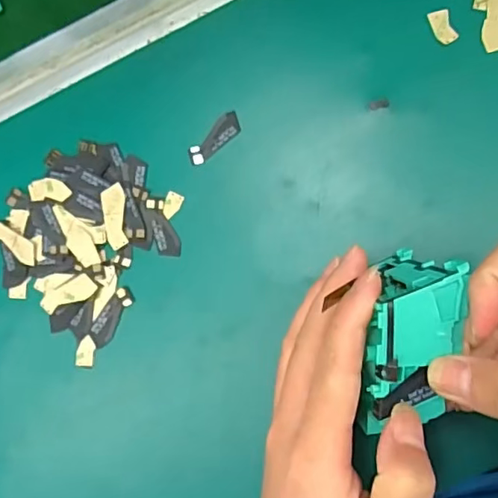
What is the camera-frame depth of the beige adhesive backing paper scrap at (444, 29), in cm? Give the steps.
Edge pixels: (435, 10), (449, 44)
Actual size across the line of sight ≈ 2.0 cm
Apparent size = √((449 - 435)² + (44 - 10)²) = 37 px
Focal length ≈ 550 px
Distance from the camera = focal length × actual size / apparent size = 550 × 2.0 / 37 = 29.7 cm
